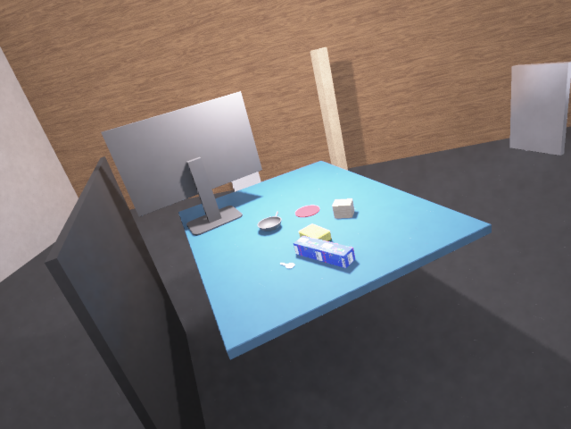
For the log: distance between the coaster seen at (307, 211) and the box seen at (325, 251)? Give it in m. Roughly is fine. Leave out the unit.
0.4
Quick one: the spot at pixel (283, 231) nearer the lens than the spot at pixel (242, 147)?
yes
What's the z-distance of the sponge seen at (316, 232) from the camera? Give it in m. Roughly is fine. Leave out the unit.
1.1
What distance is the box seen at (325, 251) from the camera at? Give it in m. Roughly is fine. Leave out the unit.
1.0
